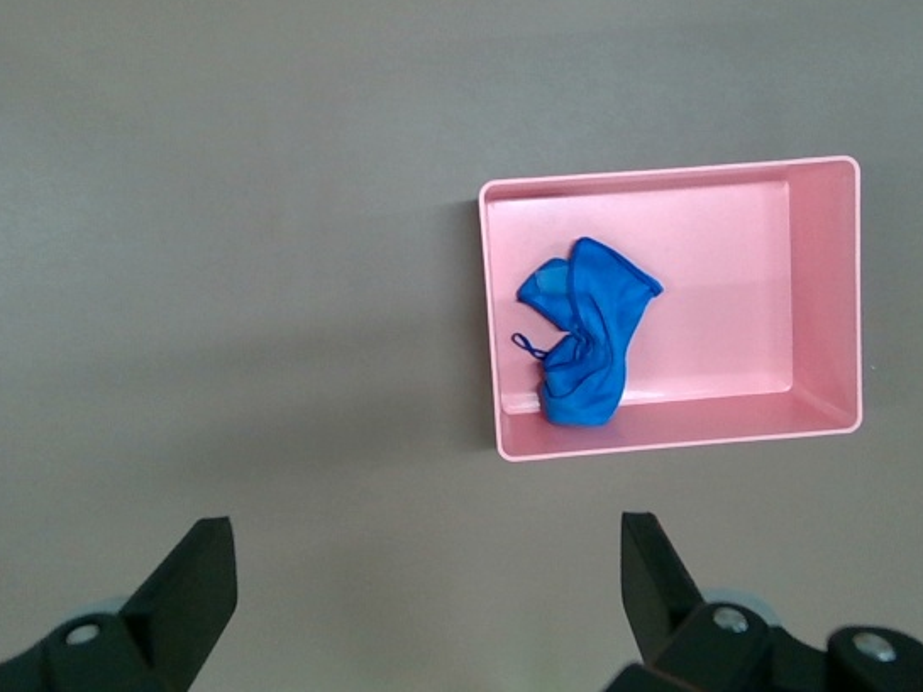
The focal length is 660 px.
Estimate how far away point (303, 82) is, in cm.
62.3
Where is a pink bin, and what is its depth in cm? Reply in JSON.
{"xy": [747, 349], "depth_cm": 65.9}
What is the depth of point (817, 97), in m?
0.63
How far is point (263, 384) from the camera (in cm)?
65.7
